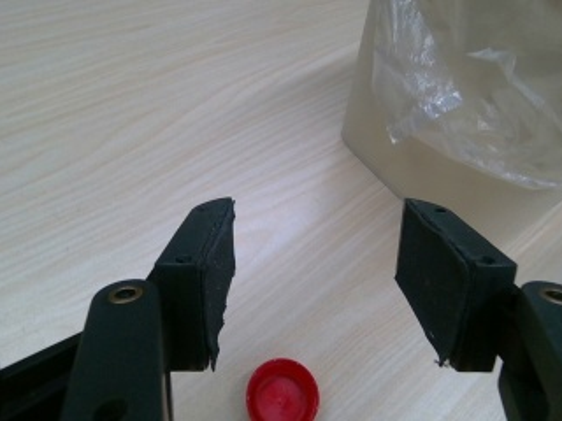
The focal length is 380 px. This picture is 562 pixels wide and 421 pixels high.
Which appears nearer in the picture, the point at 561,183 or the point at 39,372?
the point at 39,372

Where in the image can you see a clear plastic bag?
[520,97]

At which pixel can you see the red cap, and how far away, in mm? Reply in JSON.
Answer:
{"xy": [283, 392], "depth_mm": 178}

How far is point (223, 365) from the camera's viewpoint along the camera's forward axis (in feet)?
0.608

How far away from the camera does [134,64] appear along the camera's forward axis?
31.9cm

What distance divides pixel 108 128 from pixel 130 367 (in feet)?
0.839

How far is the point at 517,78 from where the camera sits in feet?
0.492

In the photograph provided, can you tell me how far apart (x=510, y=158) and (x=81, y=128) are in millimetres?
267

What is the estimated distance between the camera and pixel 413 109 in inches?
6.81

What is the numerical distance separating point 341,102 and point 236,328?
20.2 centimetres

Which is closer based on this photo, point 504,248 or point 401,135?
point 401,135

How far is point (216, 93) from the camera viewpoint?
30.5 centimetres

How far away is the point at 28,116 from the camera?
10.82 inches

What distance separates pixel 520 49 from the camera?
14.5cm

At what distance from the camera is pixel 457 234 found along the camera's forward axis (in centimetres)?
8.3

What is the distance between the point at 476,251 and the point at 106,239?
202 mm

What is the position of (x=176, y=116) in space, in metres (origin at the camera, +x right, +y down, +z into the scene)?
(-0.078, -0.070, 0.286)

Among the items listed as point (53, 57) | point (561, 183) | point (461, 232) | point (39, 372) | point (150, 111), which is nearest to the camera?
point (39, 372)

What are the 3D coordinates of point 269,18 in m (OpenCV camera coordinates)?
(-0.011, -0.192, 0.380)
